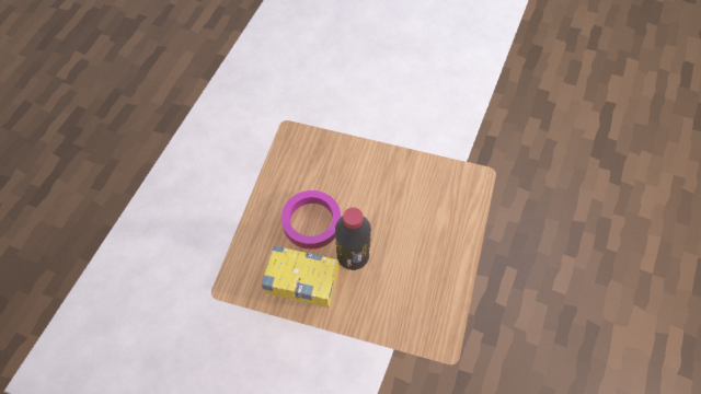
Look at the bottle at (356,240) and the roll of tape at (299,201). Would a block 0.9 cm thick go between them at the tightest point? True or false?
True.
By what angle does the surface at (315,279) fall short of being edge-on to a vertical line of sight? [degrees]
90
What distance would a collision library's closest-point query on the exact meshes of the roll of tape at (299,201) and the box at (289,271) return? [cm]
2.3
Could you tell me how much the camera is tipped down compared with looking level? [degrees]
61
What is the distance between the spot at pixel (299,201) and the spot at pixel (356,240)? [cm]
18.0
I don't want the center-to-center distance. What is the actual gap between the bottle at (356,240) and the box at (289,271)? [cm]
0.8
